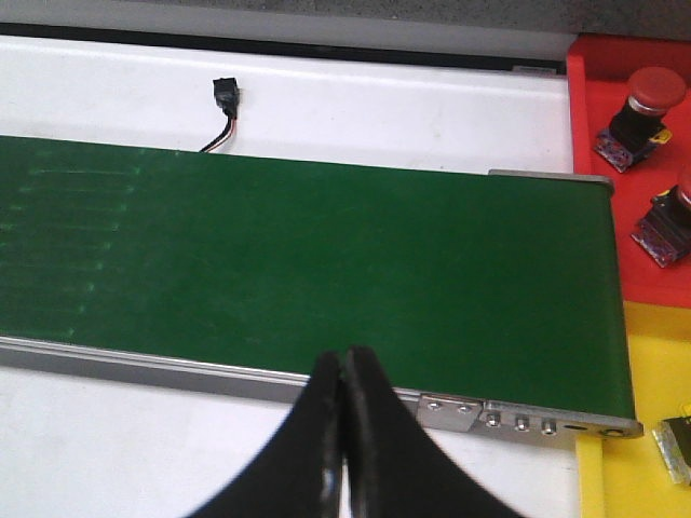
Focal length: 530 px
**what in-plane offset gets the end effector aligned with the yellow tray near (x=624, y=477) in the wrist cam view
Answer in inches.**
Right by 6.4 inches; down by 6.7 inches.

**what's the in-plane offset to the red tray near (x=600, y=62) from the tool tip's line
Answer in inches.**
Right by 8.4 inches; up by 2.3 inches.

**how far in front of the tool tip is the small black connector near (x=227, y=92), along the approach
Answer in inches.**
15.7 inches.

**Compared with the jaws, is the small black connector near (x=227, y=92) on the left or the right?**
Left.

**Operator question: how far should I jog the arm left/right and up/down to center on the red button near (x=659, y=86), in inches?**
Right by 8.3 inches; up by 1.8 inches.

**In the approach direction, what's the distance between the fingertips and the red button near (x=659, y=86), in inches?**
11.2 inches.

**how far till the fingertips are even with the red tray near (x=600, y=62)
Answer in inches.**
15.2 inches.

